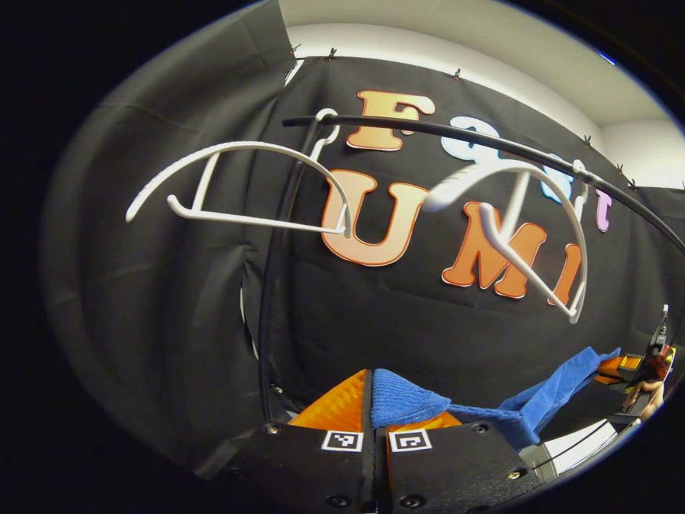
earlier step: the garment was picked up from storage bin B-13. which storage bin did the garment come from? it came from storage bin B-13.
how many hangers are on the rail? two hangers
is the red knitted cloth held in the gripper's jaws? the knitted cloth in the jaws is actually blue, not red.
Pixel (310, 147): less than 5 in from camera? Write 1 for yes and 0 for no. 0
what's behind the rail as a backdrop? black fabric sheets
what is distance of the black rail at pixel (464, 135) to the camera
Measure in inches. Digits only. 8.0
